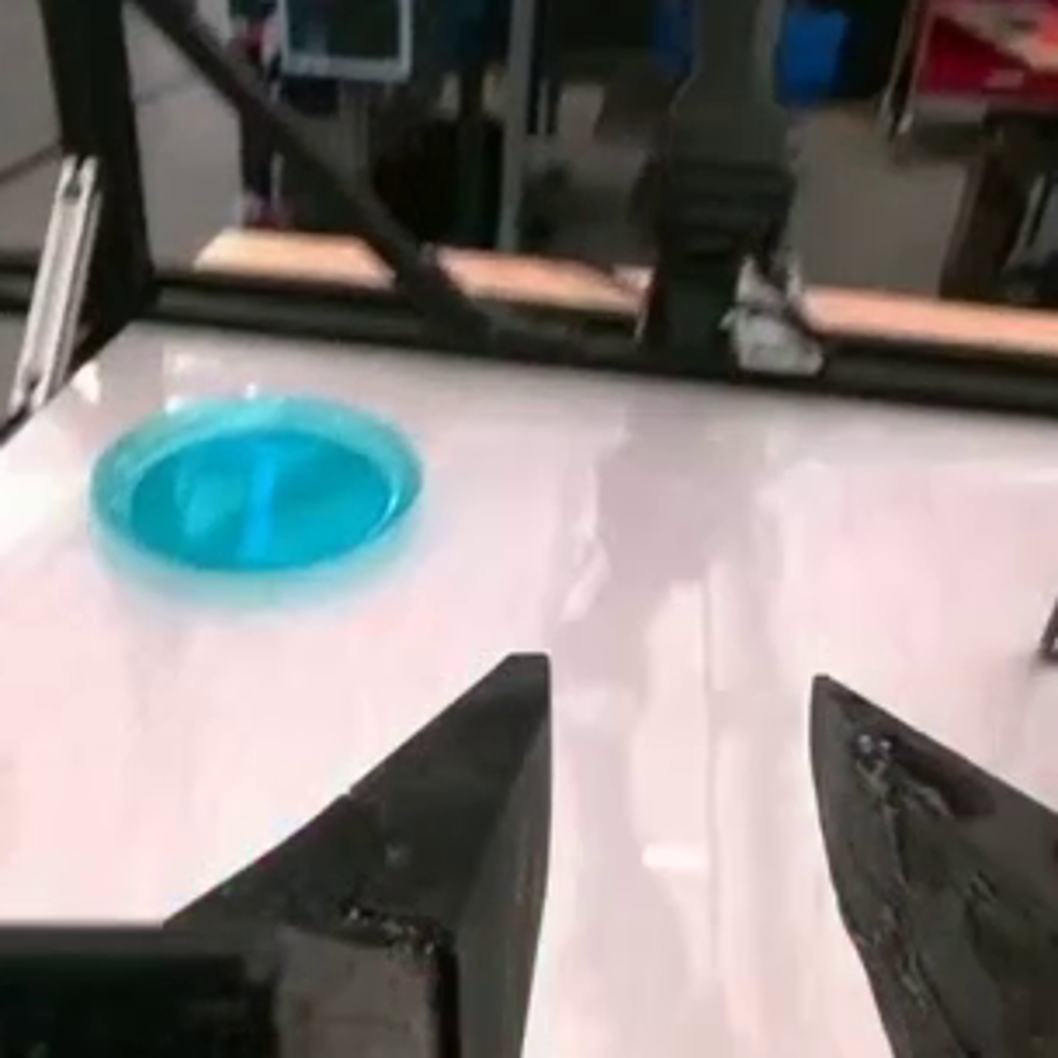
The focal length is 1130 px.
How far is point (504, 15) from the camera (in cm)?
260.6
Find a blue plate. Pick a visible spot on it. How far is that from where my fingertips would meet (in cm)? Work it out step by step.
Where the fingertips would meet: pixel (665, 693), depth: about 10.9 cm
Blue plate: pixel (254, 483), depth: about 55.6 cm
Ahead = object depth - fingertip depth = 55.6 - 10.9 = 44.7 cm
Right of the fingertips: about -16.0 cm
Down from the fingertips: about -2.7 cm
Straight-line distance = sqrt(ahead^2 + right^2 + down^2) = sqrt(44.7^2 + (-16.0)^2 + (-2.7)^2) = 47.6 cm
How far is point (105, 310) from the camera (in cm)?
68.4
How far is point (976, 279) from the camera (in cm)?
284.6
